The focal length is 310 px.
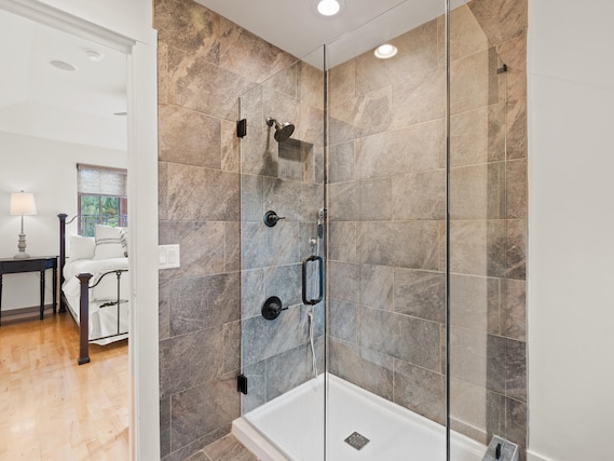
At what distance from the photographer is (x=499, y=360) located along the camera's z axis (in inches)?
54.8

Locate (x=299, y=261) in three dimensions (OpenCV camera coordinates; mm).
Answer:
(-39, 171, 1715)

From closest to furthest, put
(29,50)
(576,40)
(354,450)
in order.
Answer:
(576,40) → (354,450) → (29,50)

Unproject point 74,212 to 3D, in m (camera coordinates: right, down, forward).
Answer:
(-3.38, -0.27, 4.71)

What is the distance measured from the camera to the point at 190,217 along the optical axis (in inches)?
62.1

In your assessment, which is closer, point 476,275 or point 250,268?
point 476,275

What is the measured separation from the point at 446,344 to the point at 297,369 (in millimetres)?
835

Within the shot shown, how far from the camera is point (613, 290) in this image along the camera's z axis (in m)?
1.16

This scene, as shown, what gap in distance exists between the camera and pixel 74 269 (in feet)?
12.9

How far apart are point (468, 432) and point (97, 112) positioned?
4.82 meters

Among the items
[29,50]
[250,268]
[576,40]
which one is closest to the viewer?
[576,40]

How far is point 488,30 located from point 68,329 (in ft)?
15.7

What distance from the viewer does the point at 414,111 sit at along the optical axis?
1.43 metres

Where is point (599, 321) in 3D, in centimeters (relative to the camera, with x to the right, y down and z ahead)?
(115, 36, 119)

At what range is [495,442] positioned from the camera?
1.37 meters

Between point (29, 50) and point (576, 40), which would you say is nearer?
point (576, 40)

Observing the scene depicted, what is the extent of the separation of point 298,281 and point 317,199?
478mm

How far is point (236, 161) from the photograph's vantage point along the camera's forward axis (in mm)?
1754

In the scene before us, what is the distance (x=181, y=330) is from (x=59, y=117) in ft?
13.1

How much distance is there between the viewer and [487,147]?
1.36 meters

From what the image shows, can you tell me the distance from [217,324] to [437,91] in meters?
1.56

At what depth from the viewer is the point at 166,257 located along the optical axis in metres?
1.50
